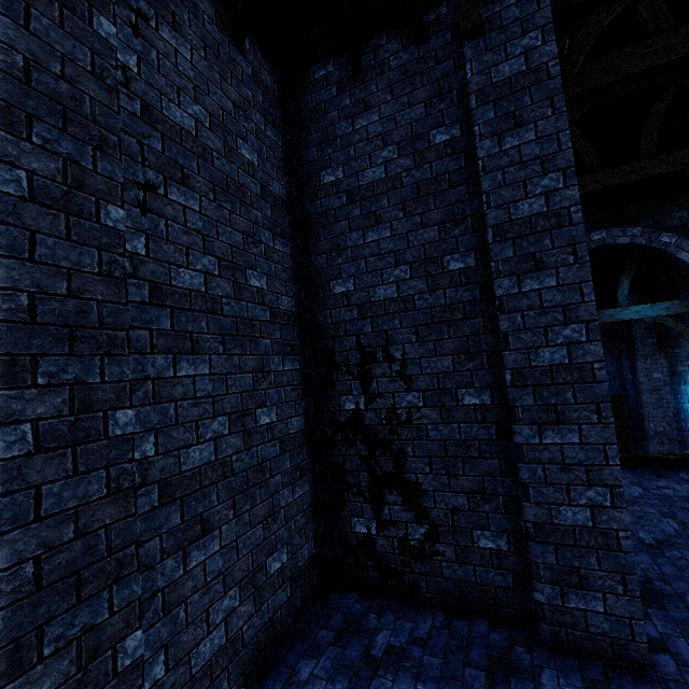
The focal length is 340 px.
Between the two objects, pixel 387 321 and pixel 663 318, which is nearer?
pixel 387 321

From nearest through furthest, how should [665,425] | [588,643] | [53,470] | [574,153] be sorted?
[53,470]
[588,643]
[574,153]
[665,425]

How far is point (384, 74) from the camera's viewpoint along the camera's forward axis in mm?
4441

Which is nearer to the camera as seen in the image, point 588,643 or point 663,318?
point 588,643

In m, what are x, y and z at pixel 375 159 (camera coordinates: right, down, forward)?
(0.40, -2.39, 4.46)

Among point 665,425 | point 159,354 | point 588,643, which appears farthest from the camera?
point 665,425

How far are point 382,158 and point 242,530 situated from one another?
4561 mm

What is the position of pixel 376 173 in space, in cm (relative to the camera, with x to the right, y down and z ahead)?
(41, -220, 445)

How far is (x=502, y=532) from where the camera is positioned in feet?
12.1

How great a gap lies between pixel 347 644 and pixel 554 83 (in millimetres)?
5984

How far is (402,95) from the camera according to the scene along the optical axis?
14.2 feet

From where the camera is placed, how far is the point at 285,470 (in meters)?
4.05

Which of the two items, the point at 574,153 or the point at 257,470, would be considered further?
the point at 574,153

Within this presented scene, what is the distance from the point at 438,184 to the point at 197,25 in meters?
3.05

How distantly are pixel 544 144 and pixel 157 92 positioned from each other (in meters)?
3.64

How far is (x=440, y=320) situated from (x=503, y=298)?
2.45 feet

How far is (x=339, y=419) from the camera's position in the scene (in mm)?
4555

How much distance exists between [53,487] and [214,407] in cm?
130

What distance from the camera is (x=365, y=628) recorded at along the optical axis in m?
3.73

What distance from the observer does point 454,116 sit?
405 centimetres

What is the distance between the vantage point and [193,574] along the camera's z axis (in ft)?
9.15

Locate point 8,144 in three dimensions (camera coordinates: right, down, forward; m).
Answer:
(-1.97, -1.17, 2.02)

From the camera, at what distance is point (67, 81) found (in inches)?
92.9
